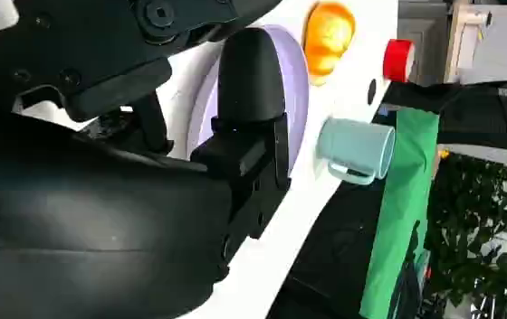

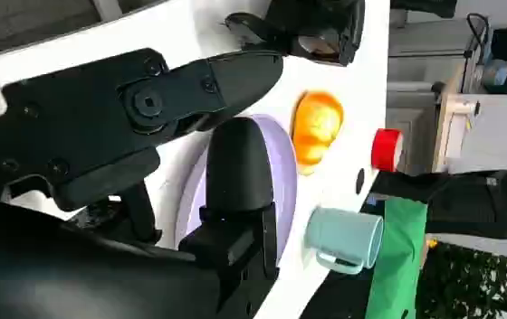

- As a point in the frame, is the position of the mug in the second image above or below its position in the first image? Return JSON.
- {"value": "below"}
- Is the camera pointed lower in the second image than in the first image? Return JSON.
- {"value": "no"}
